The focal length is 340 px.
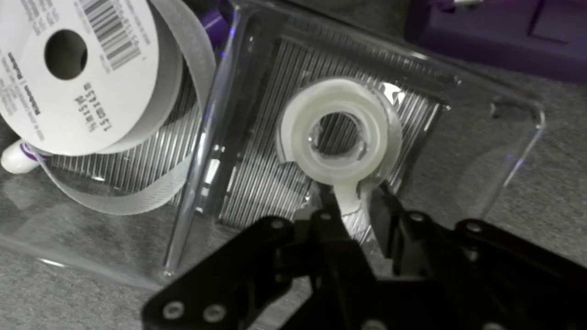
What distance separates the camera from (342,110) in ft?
0.508

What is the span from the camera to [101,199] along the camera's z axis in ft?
0.578

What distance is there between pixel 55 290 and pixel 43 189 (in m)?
0.075

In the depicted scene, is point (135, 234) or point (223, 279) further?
point (135, 234)

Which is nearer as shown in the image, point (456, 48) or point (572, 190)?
point (456, 48)

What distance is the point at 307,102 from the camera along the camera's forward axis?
0.153m

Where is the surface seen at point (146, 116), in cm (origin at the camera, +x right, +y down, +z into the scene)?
(-5.8, -2.0, 13.4)

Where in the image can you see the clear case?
[256, 172]

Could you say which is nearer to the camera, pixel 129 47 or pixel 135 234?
pixel 129 47

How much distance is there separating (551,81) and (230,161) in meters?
0.168

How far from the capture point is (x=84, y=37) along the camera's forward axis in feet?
0.427

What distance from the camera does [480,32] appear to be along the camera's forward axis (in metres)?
0.126

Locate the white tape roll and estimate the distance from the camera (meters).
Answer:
(339,169), 0.160 meters

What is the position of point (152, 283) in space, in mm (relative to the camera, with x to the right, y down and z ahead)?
(-89, 74, 215)

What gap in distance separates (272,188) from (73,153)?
9.5 centimetres

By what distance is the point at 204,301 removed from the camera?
3.31 inches

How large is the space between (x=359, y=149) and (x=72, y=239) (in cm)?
18.0

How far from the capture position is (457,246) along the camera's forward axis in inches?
4.00

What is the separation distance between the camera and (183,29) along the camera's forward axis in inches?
5.21
